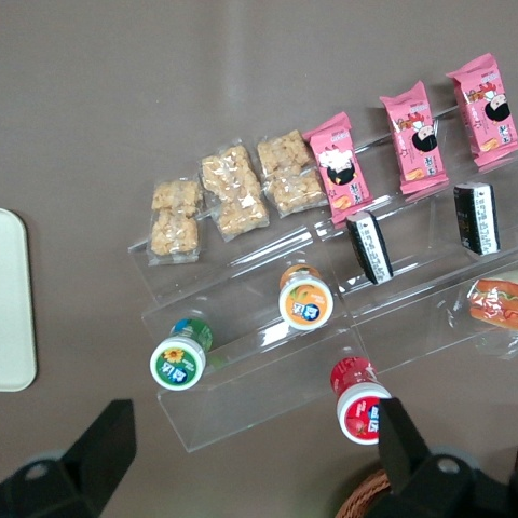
Can I get the width of the lid located at [177, 362]? No need to be exact. Don't use digits.
=> Five centimetres.
